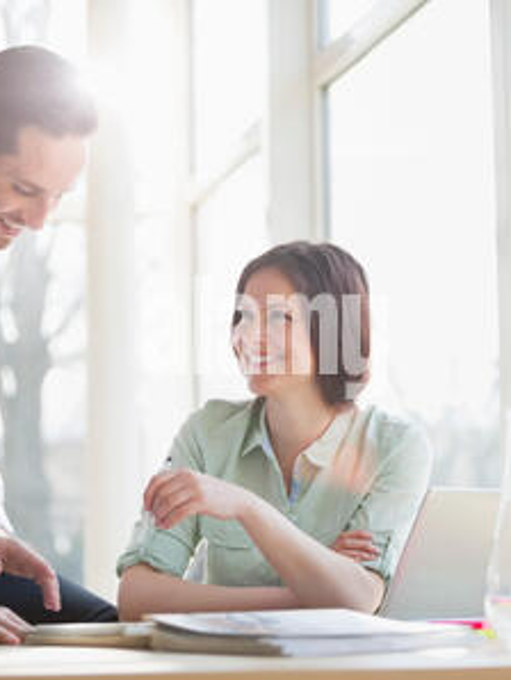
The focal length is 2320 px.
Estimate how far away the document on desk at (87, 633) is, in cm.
260.7
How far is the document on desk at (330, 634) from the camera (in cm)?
248.5
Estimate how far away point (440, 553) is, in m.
3.371
